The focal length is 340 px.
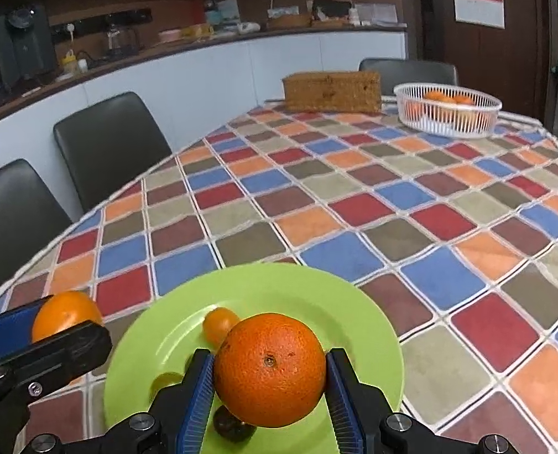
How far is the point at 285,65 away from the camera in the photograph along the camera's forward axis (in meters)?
1.796

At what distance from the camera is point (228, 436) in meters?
0.174

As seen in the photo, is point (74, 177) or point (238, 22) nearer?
point (74, 177)

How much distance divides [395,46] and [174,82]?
111.3cm

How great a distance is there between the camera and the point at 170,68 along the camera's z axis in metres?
1.267

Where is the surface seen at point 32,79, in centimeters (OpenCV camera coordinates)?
(-94.6, -61.4, 99.0)

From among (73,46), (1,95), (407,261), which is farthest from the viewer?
(73,46)

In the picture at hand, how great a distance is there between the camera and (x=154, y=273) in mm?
353

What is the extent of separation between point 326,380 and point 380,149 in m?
0.538

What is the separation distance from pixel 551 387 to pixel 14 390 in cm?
31.4

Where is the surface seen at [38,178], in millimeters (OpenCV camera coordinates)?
(-610, -144, 710)

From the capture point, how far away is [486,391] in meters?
0.190

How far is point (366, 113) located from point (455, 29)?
154.9 centimetres

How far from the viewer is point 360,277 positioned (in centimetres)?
31.0

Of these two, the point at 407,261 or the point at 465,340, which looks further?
the point at 407,261

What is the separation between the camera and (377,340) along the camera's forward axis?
0.224 meters

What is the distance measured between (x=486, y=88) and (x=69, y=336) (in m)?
2.372

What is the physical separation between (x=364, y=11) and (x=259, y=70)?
2.352 feet

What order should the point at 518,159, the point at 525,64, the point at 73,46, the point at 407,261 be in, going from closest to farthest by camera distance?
the point at 407,261, the point at 518,159, the point at 73,46, the point at 525,64

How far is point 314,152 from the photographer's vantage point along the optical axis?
1.961 ft

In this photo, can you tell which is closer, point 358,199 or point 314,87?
point 358,199

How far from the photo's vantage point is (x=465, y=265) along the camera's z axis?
0.998 ft

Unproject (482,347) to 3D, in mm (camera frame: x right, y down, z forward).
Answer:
(162, 90, 222)
